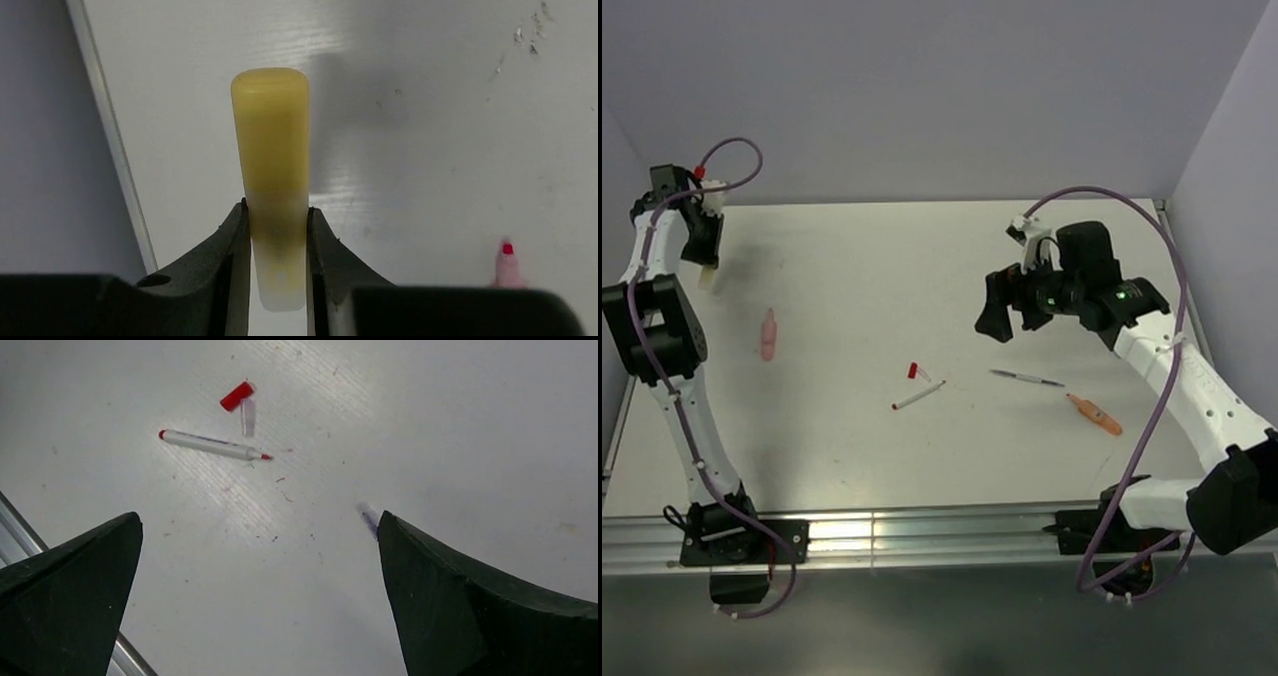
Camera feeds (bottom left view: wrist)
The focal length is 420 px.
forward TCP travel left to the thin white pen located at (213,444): 182 mm
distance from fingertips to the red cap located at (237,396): 246 mm
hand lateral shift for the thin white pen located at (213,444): 50 mm to the left
